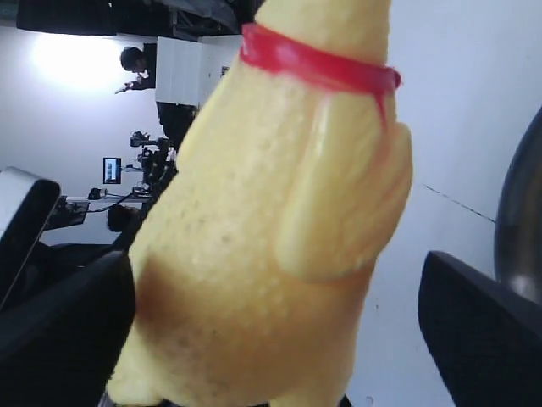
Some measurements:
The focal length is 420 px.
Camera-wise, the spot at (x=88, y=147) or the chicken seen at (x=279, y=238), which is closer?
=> the chicken seen at (x=279, y=238)
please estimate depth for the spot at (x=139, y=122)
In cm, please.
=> roughly 410.9 cm
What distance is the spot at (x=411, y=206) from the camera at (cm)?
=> roughly 42.1 cm
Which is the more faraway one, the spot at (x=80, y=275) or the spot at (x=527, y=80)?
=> the spot at (x=527, y=80)
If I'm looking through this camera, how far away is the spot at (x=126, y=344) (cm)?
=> roughly 11.5 cm
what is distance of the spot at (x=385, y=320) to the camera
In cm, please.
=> roughly 45.5 cm
